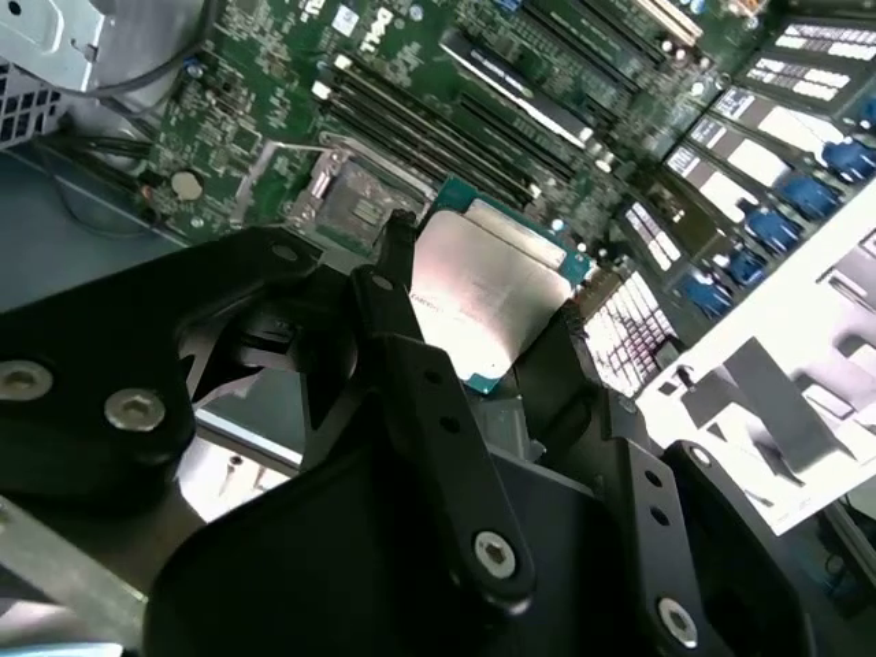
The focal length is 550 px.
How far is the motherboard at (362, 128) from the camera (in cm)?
35.3
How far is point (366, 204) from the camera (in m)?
0.37
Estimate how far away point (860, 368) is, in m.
0.44
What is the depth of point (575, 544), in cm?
7.8
